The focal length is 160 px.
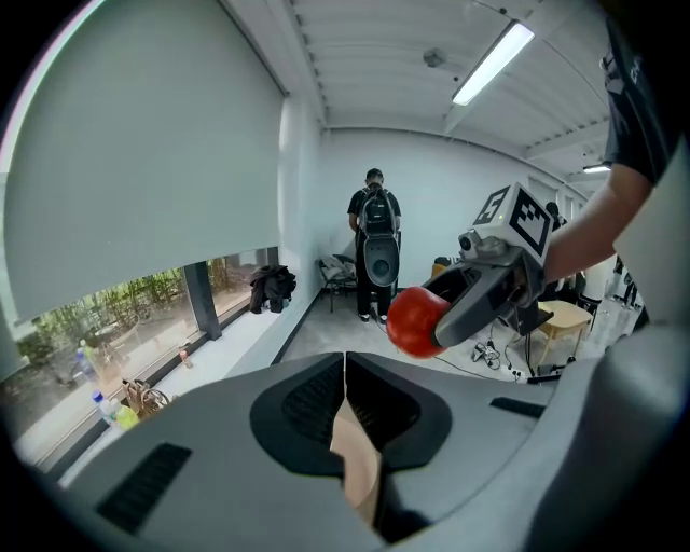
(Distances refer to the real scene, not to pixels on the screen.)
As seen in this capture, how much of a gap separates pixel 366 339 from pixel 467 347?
1.071 metres

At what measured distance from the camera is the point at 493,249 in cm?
15.7

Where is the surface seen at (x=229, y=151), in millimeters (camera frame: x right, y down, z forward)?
(-764, -811, 780)

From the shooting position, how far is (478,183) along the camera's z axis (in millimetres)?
2338

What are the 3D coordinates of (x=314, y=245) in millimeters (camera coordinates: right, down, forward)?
(-454, -429, 2308)

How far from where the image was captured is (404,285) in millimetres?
2868

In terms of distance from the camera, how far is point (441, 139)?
2.215 m

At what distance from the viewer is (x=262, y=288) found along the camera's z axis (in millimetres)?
1379

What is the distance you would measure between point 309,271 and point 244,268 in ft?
2.921

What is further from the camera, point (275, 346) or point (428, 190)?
point (428, 190)

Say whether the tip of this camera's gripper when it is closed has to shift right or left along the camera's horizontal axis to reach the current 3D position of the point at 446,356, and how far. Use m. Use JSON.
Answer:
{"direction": "right", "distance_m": 0.942}

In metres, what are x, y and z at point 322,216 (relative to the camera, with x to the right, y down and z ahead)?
(-0.385, -0.995, 2.649)

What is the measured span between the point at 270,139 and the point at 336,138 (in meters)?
1.662

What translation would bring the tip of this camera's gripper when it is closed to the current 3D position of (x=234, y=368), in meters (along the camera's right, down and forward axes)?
(-0.588, 0.434, 0.576)

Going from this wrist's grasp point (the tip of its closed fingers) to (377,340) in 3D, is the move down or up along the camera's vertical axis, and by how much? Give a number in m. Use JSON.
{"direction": "down", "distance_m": 0.628}

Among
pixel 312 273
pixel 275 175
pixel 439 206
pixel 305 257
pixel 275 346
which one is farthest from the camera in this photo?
pixel 439 206

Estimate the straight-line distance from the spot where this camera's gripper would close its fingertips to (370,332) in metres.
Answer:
1.769

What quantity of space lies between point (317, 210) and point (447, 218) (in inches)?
88.86

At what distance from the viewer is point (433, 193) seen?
8.100ft

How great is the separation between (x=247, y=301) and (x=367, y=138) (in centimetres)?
305.3

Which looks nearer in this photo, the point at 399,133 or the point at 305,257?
the point at 305,257

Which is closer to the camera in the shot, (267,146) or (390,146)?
(267,146)

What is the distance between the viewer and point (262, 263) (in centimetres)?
173.2

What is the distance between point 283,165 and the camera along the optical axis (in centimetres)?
152.8

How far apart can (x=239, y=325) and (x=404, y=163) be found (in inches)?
125.96

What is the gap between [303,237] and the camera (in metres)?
1.850

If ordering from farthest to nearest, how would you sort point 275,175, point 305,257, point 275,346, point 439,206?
point 439,206 > point 305,257 > point 275,175 > point 275,346
